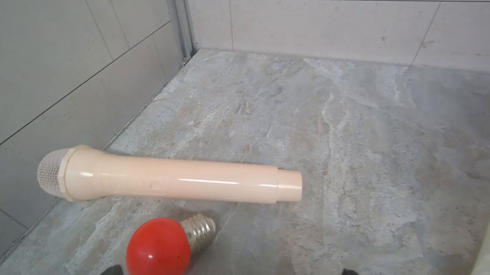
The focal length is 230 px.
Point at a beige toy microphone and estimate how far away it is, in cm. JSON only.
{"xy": [81, 173], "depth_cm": 19.0}
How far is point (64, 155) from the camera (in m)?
0.195
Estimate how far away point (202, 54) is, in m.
0.412
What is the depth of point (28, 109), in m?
0.223
